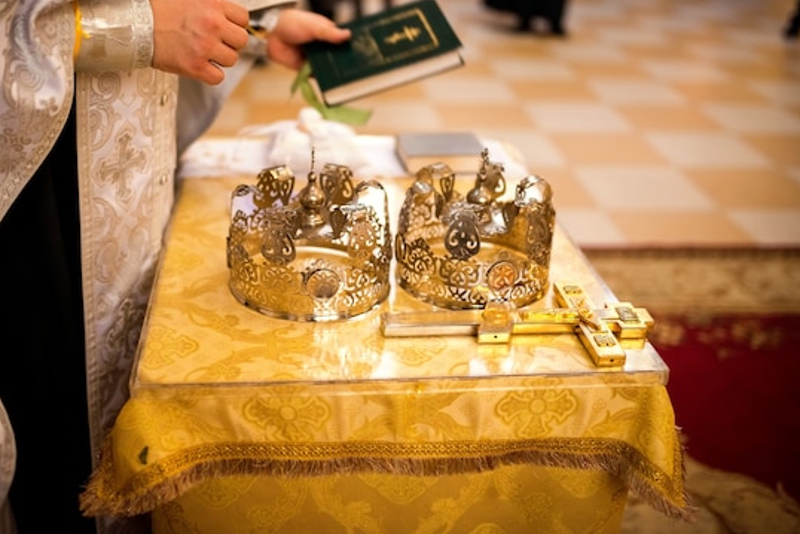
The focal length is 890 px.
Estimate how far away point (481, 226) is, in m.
1.23
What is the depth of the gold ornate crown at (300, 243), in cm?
119.8
